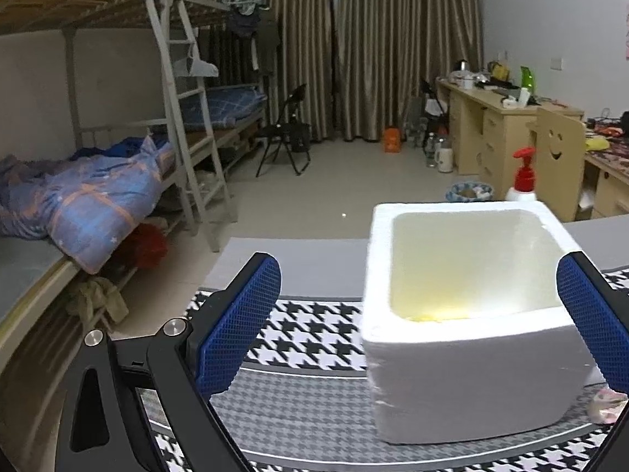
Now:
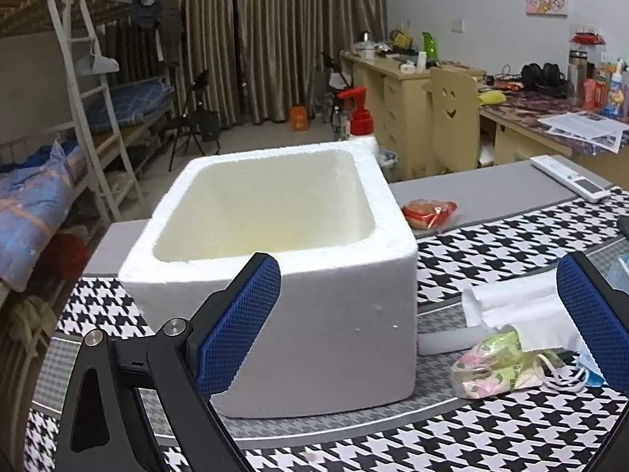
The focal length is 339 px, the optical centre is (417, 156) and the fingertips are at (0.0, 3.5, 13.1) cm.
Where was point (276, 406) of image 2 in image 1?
[440, 433]
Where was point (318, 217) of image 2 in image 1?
[490, 267]
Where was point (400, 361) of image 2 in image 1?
[561, 394]
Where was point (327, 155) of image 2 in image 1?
[513, 213]
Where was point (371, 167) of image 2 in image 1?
[560, 231]
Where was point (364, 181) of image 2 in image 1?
[561, 245]
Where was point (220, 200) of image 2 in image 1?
[411, 247]
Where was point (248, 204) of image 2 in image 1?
[429, 250]
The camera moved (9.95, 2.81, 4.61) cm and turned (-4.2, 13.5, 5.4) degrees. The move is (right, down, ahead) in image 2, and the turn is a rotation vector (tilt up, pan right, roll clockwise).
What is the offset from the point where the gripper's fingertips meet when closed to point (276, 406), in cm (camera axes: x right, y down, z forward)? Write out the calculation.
Same point in image 1: (440, 433)
Lens distortion: too large to triangulate
Depth by eye ~ 18.2 cm
Right of the camera ~ -10.4 cm
Down from the camera ~ 18.4 cm
Offset = (right, down, depth) - fingertips = (-10.4, 18.4, 18.2) - (0.0, 3.5, 13.1) = (-10.4, 14.9, 5.1) cm
Would closing now pinch that exact spot? no
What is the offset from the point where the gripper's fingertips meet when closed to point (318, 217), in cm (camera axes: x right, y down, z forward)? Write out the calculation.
Same point in image 1: (490, 267)
Lens distortion: too large to triangulate
Depth by eye ~ 30.8 cm
Right of the camera ~ -9.4 cm
Down from the camera ~ 5.8 cm
Offset = (right, down, depth) - fingertips = (-9.4, 5.8, 30.8) - (0.0, 3.5, 13.1) = (-9.4, 2.3, 17.7) cm
Would closing now pinch that exact spot? no
